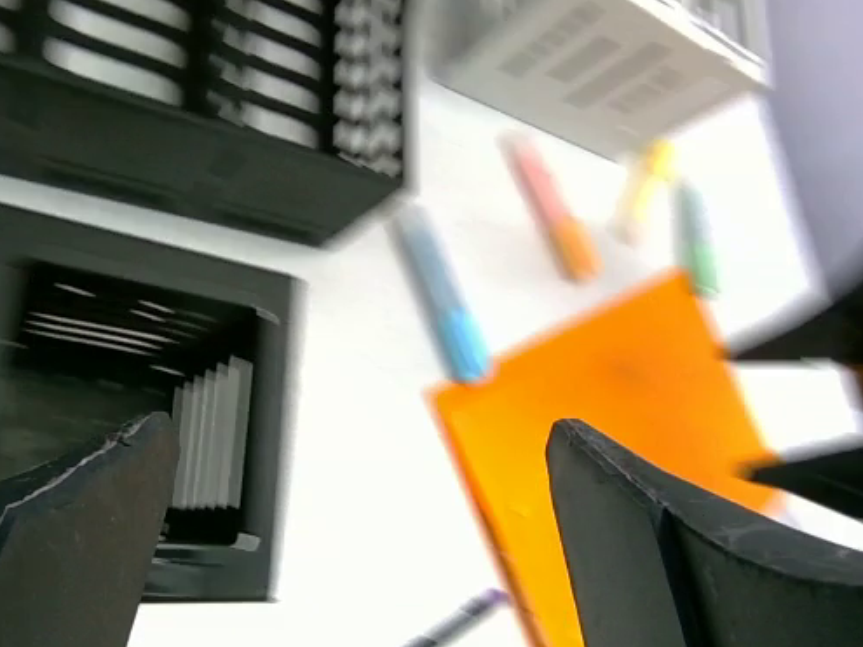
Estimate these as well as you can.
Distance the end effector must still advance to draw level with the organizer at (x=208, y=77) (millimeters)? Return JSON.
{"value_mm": 273}

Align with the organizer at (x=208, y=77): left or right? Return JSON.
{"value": "left"}

